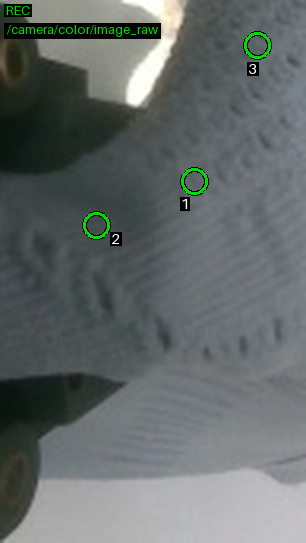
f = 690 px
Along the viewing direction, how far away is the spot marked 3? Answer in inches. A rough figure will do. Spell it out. three inches
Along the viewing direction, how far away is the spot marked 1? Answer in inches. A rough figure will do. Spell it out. three inches
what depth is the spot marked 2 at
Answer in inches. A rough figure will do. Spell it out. three inches
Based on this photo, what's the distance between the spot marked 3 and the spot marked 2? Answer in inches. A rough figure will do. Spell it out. one inch
